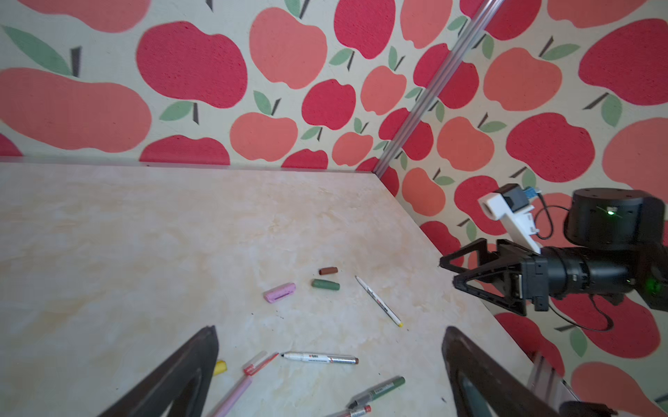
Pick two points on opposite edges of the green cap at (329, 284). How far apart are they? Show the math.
Real size ≈ 5.8 cm
Edges: (312, 282), (339, 286)
Size in the image = √((339 − 312)² + (286 − 282)²) = 27 px
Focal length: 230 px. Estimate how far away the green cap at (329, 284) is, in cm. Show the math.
Distance from the camera = focal length × real size / size in the image = 230 × 5.8 / 27 = 49.4 cm
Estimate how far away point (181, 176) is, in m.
0.494
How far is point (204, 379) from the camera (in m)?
0.086
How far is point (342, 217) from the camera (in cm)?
65.8
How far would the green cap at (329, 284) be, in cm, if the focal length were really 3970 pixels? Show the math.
Distance from the camera = focal length × real size / size in the image = 3970 × 5.8 / 27 = 852.8 cm
